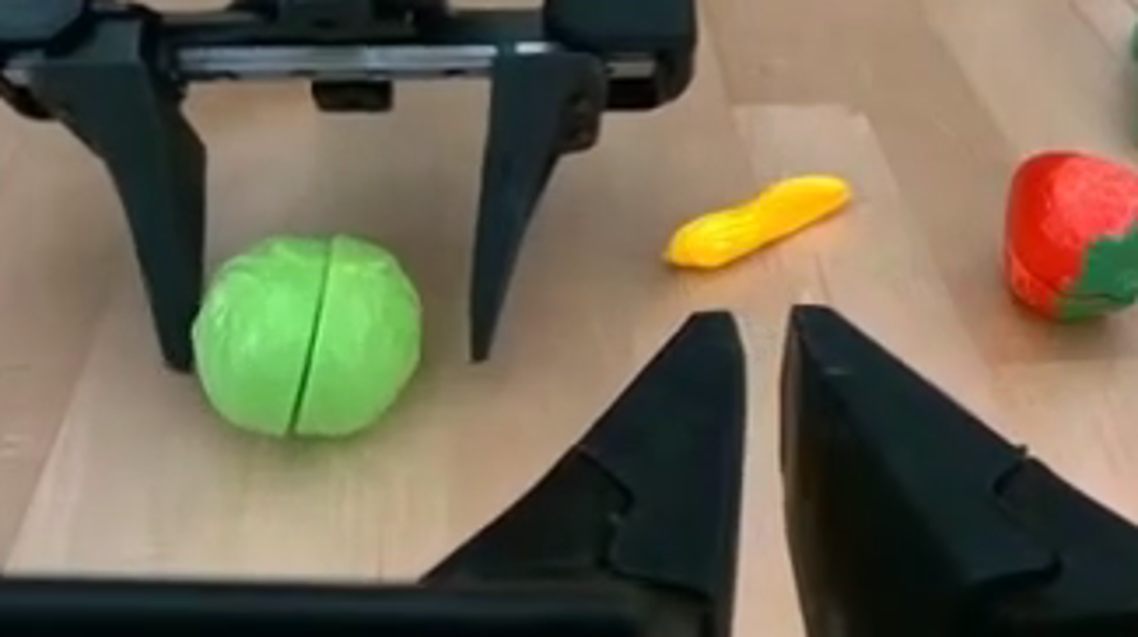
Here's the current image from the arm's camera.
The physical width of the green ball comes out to 2.0 in.
